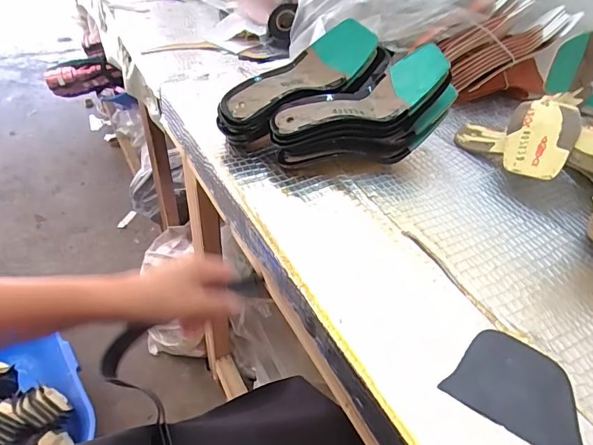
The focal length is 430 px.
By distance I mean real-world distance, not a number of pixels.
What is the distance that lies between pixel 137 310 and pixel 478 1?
0.696m

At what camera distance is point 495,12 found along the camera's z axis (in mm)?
706

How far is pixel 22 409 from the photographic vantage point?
2.726 feet

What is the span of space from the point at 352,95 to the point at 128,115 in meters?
1.079

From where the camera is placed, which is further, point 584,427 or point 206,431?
point 206,431

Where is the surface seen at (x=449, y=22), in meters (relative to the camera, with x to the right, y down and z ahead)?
(0.254, -0.332, 0.711)

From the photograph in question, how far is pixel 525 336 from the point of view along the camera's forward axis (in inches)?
15.78

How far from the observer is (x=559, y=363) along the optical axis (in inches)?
15.03

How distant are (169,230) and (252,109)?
2.153ft

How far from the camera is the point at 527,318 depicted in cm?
41.6

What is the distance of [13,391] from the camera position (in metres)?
0.910

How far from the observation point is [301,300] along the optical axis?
42.7 cm

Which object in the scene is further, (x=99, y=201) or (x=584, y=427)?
(x=99, y=201)

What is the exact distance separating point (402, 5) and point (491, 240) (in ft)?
1.288

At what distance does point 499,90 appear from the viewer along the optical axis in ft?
2.380

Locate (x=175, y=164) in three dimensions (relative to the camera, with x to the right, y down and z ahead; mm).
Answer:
(-337, -160, 1195)

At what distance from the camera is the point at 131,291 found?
398mm

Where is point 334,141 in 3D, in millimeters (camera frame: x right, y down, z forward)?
(49, -105, 552)

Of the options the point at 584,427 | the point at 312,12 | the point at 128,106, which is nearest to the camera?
the point at 584,427

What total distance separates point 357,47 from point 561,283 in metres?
0.391

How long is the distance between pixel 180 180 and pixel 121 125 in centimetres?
51.6

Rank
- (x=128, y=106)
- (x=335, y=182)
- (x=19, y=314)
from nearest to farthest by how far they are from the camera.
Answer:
1. (x=19, y=314)
2. (x=335, y=182)
3. (x=128, y=106)

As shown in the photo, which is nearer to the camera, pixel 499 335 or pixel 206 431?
pixel 499 335
